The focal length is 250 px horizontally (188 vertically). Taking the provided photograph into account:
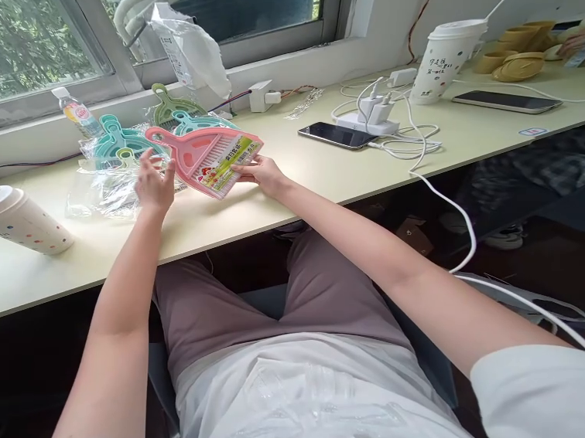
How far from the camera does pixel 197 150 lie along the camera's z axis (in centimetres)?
41.0

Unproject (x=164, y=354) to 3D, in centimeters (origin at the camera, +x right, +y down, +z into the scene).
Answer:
(-23.5, 33.8, 42.1)

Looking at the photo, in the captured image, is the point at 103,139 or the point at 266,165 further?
the point at 103,139

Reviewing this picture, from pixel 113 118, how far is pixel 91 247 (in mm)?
424

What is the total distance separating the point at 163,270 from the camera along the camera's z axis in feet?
1.836

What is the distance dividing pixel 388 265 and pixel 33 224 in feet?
1.522

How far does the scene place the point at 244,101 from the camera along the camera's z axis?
0.753 metres

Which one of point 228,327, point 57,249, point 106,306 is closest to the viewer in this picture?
point 106,306

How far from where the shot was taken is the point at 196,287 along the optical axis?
506 millimetres

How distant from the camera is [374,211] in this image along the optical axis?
1227mm

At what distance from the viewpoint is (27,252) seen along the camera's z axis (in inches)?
12.88

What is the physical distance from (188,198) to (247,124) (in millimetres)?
417

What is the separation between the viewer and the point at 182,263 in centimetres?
58.3

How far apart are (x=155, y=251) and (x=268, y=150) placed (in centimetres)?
56.0

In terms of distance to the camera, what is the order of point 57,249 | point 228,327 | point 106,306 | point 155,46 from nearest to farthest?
point 106,306 < point 57,249 < point 228,327 < point 155,46

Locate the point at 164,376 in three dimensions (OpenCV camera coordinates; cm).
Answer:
(-21.9, 36.8, 39.4)

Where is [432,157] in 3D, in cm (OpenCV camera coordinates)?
(23.6, -14.6, 52.5)

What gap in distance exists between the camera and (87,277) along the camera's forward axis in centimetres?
30.5

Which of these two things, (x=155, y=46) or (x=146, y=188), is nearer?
(x=146, y=188)

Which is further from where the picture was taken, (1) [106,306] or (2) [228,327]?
(2) [228,327]

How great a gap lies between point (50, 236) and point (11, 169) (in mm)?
569

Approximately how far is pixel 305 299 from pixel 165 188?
38.4 centimetres

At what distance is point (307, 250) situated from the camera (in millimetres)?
597
